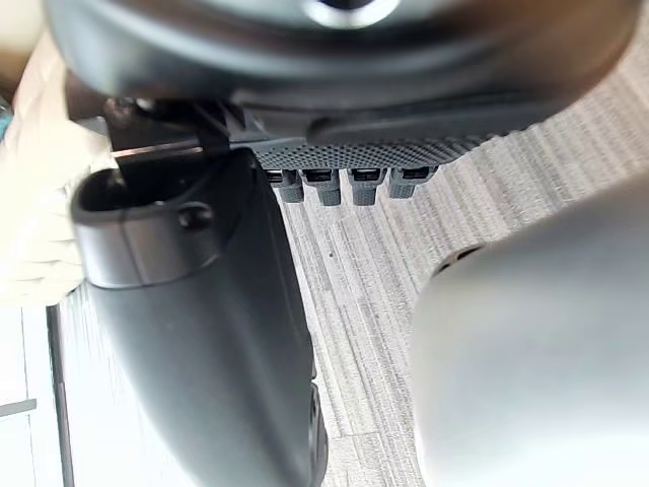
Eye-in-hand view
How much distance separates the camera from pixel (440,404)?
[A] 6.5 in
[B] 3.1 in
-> [B]
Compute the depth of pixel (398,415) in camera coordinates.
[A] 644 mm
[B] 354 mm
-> [A]
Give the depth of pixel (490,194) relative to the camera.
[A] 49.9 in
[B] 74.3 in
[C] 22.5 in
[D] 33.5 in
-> [C]
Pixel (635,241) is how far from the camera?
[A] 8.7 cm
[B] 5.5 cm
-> [B]
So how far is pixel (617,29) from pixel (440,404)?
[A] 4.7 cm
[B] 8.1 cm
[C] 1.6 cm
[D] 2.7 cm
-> [B]
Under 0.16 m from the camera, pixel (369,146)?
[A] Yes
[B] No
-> [A]
